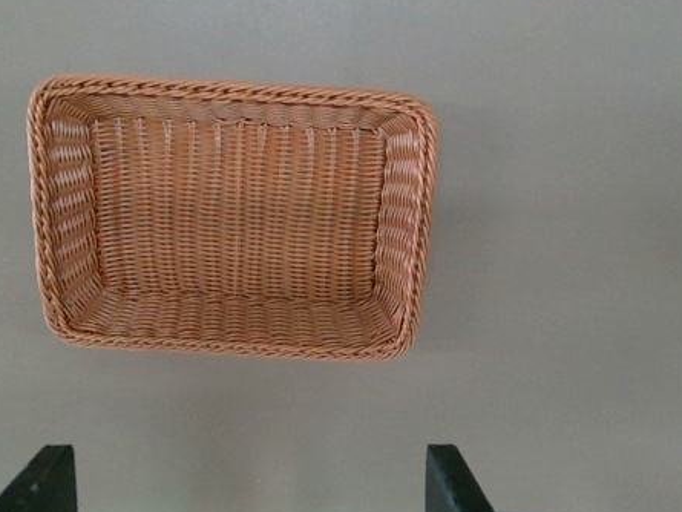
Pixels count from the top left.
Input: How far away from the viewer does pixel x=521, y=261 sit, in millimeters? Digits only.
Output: 594
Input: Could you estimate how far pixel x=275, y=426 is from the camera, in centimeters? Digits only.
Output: 63.0
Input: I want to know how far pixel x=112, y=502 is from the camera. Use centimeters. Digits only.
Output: 64.4
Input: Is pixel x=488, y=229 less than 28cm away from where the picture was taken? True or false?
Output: False.
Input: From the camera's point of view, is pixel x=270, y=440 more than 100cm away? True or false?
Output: False.
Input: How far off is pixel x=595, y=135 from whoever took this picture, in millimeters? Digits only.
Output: 562
